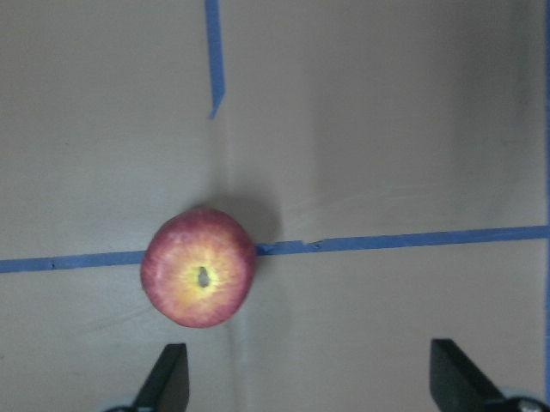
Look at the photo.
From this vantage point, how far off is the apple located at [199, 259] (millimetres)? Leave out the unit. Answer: 243
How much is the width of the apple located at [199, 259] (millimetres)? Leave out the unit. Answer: 67
